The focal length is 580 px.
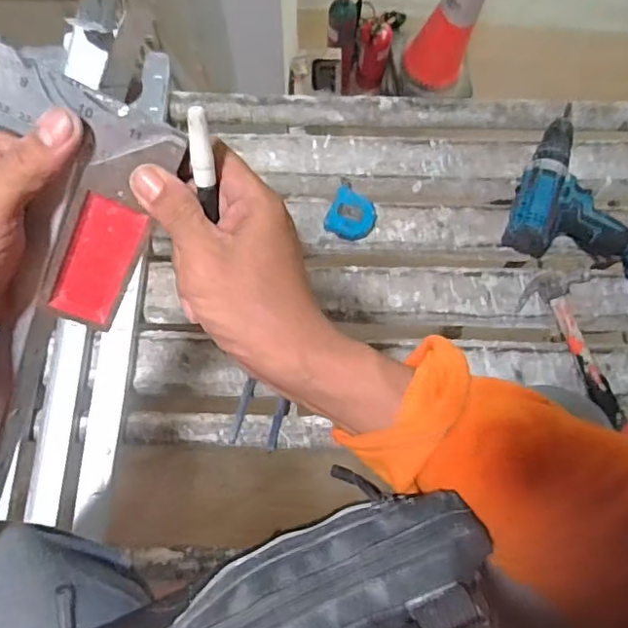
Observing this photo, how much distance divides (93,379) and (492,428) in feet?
1.869

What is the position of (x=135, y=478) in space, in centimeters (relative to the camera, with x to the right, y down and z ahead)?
(-63.7, 58.9, 201.9)

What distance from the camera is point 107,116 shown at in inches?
11.40

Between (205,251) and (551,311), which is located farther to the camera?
(551,311)

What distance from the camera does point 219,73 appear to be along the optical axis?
2.057 meters

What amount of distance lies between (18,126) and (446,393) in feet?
0.817

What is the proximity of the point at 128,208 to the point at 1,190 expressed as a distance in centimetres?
6.0

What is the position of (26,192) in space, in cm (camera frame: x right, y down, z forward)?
(-14.0, -5.9, 28.0)

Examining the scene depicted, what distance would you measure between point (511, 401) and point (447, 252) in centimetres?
51.7

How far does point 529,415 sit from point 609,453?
0.041 meters

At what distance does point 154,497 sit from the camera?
2.050 meters

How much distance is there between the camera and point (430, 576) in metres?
0.254

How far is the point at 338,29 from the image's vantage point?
2.362m

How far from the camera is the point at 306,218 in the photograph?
797mm

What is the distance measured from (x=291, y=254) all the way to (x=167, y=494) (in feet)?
6.483

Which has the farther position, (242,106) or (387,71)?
(387,71)

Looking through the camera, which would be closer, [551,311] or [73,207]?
[73,207]

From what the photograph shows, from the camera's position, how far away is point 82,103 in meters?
0.285

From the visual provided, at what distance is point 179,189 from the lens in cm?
29.5

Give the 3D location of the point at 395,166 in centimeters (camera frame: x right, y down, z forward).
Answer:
(11.4, -20.7, 82.0)

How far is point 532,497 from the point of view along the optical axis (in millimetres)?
275

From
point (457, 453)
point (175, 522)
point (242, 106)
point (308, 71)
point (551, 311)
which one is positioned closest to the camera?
point (457, 453)

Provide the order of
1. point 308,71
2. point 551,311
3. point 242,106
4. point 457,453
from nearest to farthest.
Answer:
point 457,453 → point 551,311 → point 242,106 → point 308,71
